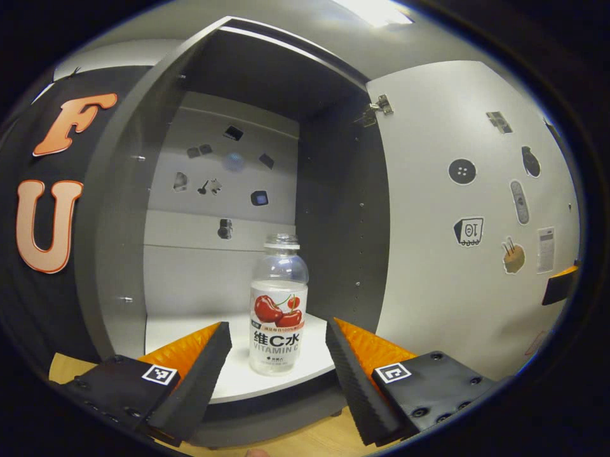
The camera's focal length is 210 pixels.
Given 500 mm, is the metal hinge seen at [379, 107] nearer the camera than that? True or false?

True

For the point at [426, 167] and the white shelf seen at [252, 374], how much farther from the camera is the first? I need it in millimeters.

89

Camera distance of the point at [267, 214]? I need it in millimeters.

467

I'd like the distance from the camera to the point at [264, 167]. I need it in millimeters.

474

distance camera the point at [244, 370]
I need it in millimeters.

181

